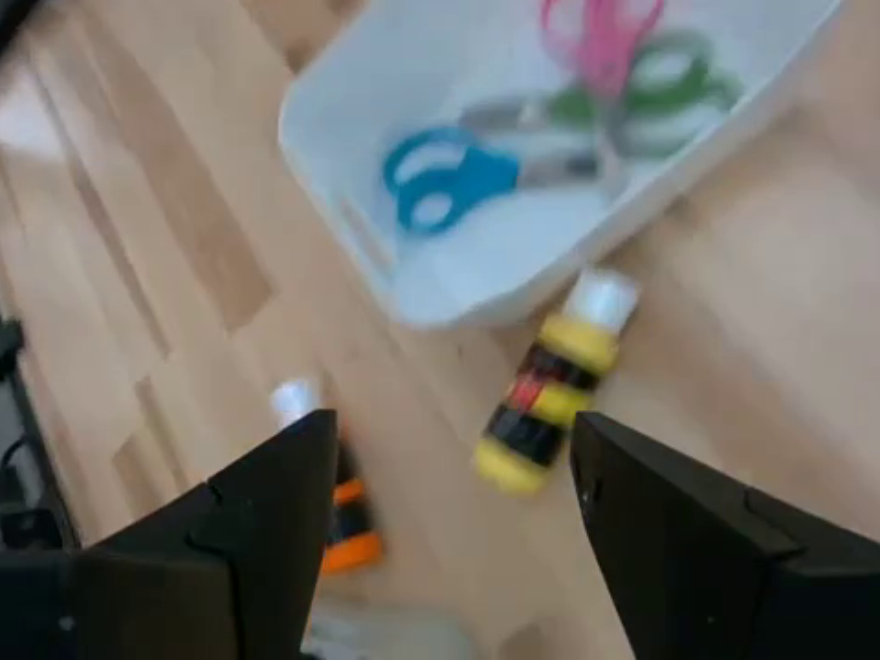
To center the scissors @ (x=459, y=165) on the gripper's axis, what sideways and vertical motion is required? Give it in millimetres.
20 right, then 29 up
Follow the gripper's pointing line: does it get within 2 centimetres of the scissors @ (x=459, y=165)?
no
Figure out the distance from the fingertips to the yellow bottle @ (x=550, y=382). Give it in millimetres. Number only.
150
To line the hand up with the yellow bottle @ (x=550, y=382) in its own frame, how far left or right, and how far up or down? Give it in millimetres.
52 right, then 51 down
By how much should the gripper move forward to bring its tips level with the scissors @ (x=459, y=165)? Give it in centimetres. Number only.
22.3
